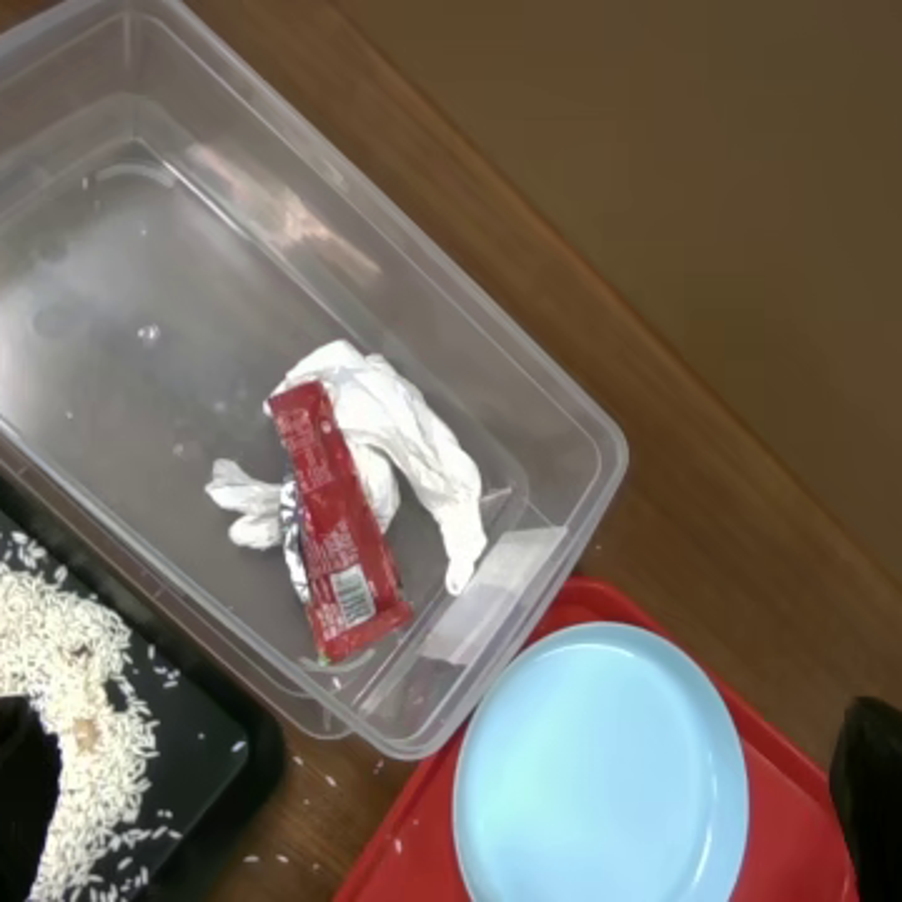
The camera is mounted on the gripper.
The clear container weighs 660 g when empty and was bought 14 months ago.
If you want to line up with the wrapper at (339, 512), is it a left or a right move?
Answer: left
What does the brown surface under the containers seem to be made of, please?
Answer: It seems to be made of wood.
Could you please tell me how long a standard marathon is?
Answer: About 42.195 kilometres
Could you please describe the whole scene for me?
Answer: A clear plastic container holding a red wrapper and a crumpled white item sits on a brown wooden surface. Beside it are a black tray with white rice-like grains and a red tray with a light blue plate on it. Dark gripper tips show at the left and right edges, and a few grains are scattered on the wood.
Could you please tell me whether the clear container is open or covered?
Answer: Open, with no lid on
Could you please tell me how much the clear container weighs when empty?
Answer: The clear container weighs 660 g when empty.
